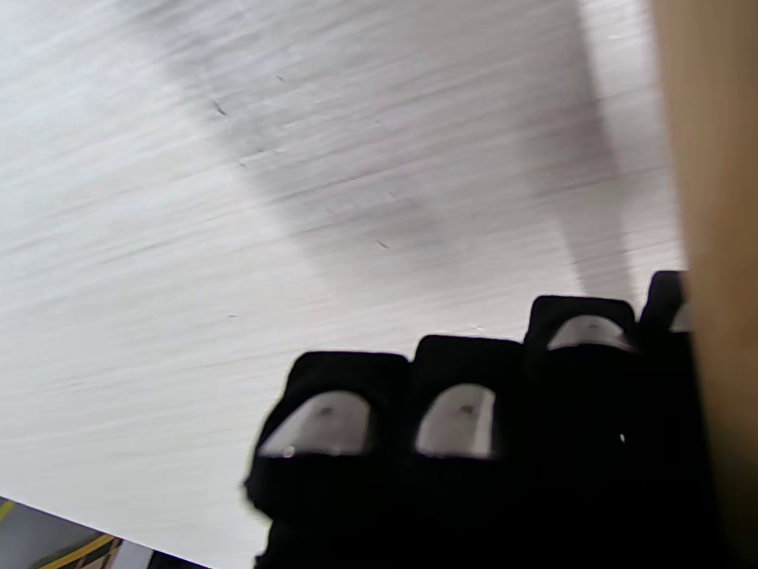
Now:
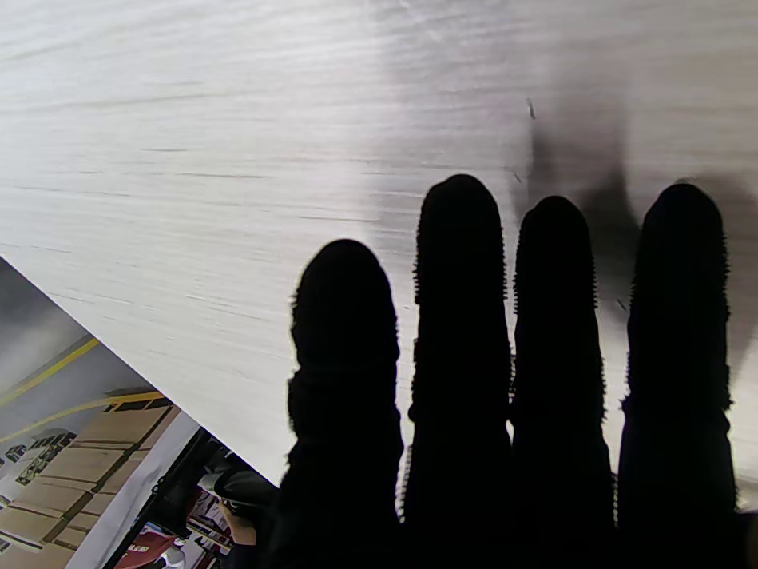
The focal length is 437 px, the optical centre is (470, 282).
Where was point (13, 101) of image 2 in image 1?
out of view
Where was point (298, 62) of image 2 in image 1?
out of view
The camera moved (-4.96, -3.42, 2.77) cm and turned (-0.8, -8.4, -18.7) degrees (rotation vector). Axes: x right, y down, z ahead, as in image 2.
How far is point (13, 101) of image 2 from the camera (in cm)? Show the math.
Same point in image 1: out of view, so can't triangulate
Estimated depth ≈ 13.6 cm
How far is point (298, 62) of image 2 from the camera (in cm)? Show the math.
Same point in image 1: out of view, so can't triangulate
Estimated depth ≈ 10.1 cm
